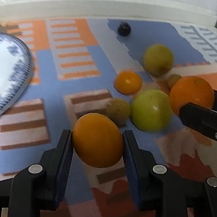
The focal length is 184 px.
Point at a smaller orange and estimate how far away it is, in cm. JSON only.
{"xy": [98, 139], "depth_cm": 10.5}
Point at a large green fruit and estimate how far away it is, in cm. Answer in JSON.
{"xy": [151, 110], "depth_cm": 18.4}
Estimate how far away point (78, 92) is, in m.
0.235
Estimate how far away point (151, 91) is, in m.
0.195
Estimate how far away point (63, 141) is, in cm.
10.3
